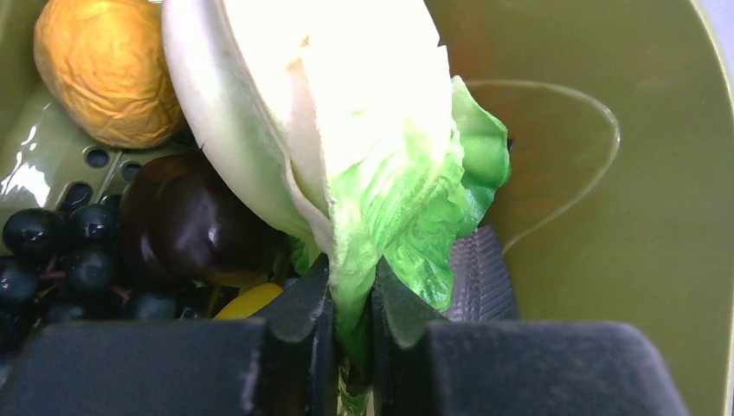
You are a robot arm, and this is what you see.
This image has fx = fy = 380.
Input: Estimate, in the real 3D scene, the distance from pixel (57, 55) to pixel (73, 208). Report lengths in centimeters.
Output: Looks like 7 centimeters.
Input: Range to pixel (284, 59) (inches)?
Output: Depth: 4 inches.
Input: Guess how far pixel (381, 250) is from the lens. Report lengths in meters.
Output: About 0.11 meters from the camera.
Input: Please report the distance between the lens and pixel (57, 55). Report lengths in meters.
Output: Close to 0.13 meters.
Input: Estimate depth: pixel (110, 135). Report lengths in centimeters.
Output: Maybe 15 centimeters.
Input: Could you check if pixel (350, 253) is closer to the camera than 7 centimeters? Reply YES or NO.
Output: NO
